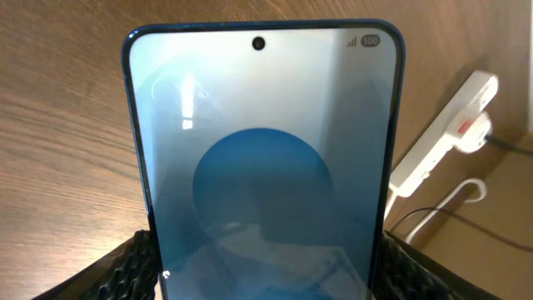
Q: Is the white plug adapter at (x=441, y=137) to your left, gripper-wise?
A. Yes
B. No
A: B
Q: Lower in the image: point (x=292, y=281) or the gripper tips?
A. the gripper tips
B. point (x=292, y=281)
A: B
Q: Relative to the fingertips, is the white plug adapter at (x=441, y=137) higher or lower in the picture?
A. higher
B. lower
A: A
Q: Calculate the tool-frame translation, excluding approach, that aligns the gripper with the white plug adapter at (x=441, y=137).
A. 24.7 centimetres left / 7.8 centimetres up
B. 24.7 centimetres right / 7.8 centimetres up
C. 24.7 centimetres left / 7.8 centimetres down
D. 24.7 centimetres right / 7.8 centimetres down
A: D
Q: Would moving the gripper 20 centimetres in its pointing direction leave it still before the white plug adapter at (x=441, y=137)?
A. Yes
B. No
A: A
